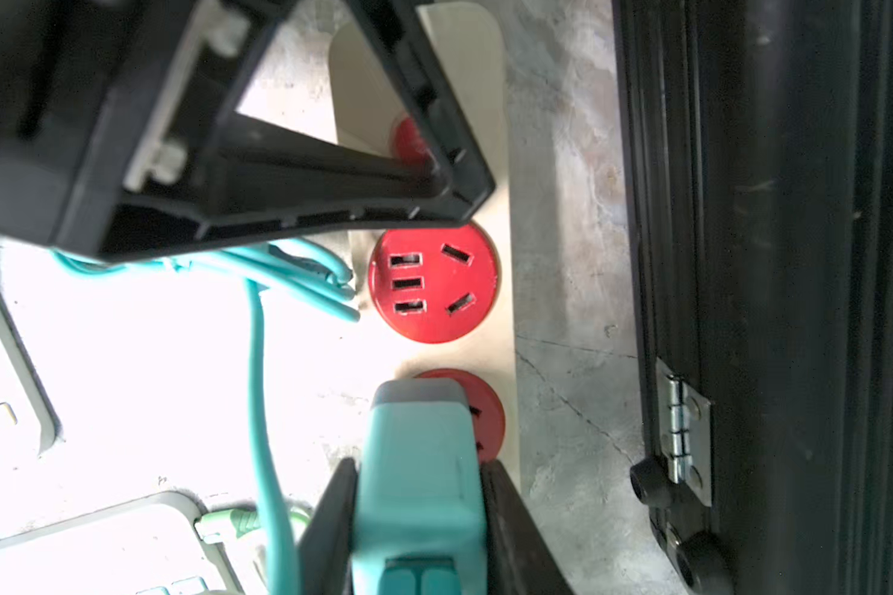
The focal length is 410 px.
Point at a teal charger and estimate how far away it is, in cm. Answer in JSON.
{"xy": [419, 514], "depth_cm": 7.2}
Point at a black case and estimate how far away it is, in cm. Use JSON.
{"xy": [796, 10], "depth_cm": 7.3}
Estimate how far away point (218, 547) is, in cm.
17.2
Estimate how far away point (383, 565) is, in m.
0.071
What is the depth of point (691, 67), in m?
0.093
